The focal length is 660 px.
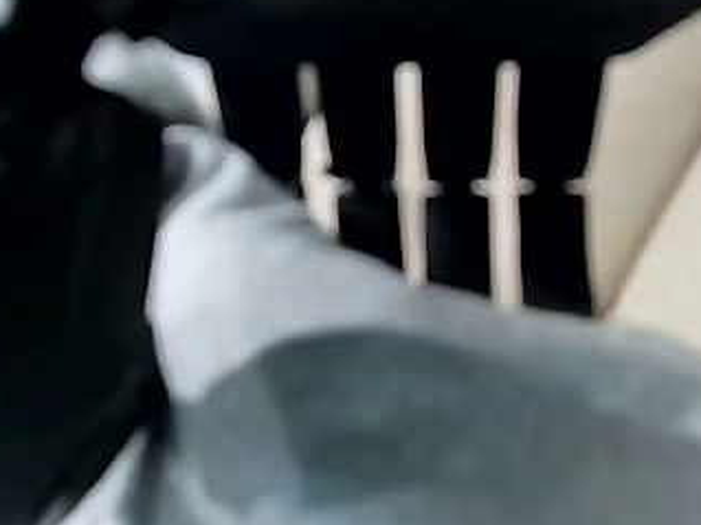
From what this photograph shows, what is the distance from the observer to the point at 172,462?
0.377 ft

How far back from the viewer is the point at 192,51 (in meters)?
0.085

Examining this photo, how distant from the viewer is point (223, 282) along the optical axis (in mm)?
130

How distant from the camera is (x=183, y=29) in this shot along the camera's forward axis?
77 mm

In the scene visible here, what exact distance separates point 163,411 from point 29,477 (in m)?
0.027

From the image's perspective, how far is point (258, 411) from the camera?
4.48 inches

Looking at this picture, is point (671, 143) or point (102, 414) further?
point (671, 143)

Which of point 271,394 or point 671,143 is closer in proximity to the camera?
point 271,394

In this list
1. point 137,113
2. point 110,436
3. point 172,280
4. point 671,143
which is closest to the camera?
point 137,113

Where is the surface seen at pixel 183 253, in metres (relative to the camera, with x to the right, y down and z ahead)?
(-0.032, -0.002, 0.137)

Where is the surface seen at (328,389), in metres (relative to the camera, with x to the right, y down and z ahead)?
(-0.003, 0.021, 0.113)

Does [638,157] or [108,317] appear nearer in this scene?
[108,317]

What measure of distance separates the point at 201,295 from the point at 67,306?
46 millimetres

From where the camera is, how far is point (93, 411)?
0.095 metres

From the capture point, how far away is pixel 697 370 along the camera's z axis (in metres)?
0.106

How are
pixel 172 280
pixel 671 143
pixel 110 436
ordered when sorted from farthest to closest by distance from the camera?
pixel 671 143 → pixel 172 280 → pixel 110 436

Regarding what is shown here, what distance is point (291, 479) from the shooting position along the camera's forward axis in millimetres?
107

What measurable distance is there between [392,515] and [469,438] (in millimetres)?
16

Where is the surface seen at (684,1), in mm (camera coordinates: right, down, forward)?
(36, -28, 65)

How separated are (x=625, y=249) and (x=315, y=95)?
49.1 cm

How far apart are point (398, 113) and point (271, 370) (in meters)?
0.049

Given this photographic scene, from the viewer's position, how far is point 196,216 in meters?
0.141
